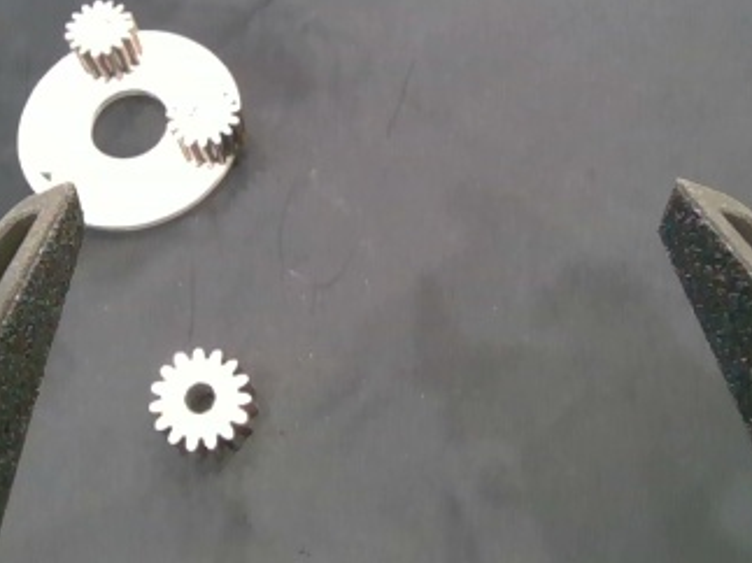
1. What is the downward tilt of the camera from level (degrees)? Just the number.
70
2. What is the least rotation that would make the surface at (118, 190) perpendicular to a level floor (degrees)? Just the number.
85
